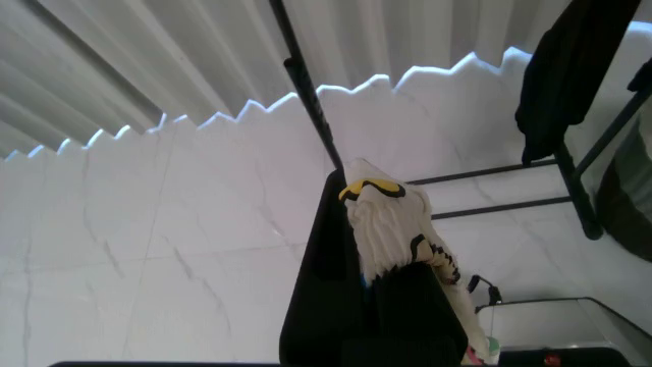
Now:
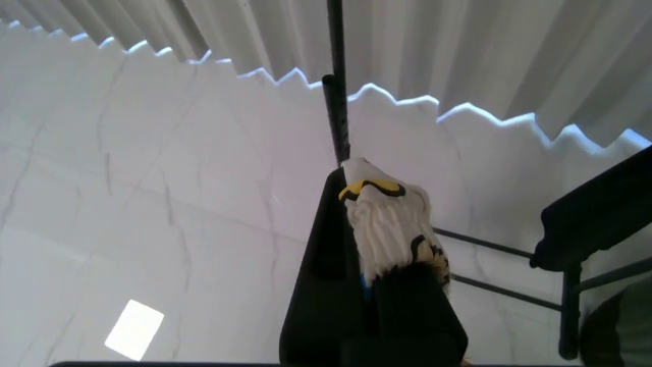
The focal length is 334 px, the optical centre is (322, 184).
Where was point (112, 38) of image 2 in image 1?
[68, 139]
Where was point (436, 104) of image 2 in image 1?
[387, 78]
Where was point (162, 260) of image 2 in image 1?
[197, 315]
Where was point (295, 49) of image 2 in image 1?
[242, 82]
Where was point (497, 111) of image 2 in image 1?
[442, 63]
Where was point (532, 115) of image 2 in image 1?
[472, 54]
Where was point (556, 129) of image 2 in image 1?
[499, 57]
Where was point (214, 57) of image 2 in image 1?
[170, 118]
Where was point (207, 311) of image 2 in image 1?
[259, 342]
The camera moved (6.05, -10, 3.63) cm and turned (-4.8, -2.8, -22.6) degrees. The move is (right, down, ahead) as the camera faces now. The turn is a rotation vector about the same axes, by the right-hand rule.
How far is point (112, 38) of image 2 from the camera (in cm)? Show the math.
In image 1: (68, 139)
Lens distortion: small
Corrected for the turn = (68, 139) rotated by (4.8, 2.8, 22.6) degrees = (128, 22)
Disparity in x = 128 - 112 = 16 px
Pixels from centre = 128 - 322 = -194 px
Depth = (focal length * move right - pixels from centre * move ahead) / disparity = (334 * 6.05 - (-194) * 3.63) / 16 = (2020.7 - (-704.22)) / 16 = 2724.92 / 16 = 170.3 cm
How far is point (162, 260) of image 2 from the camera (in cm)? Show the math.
In image 1: (197, 315)
Lens distortion: small
Corrected for the turn = (197, 315) rotated by (4.8, 2.8, 22.6) degrees = (184, 230)
Disparity in y = 230 - 260 = -30 px
Pixels from centre = 230 - 184 = 46 px
Depth = (focal length * move down - pixels from centre * move ahead) / disparity = (334 * (-10) - 46 * 3.63) / (-30) = (-3340 - 166.98) / (-30) = -3506.98 / (-30) = 116.9 cm
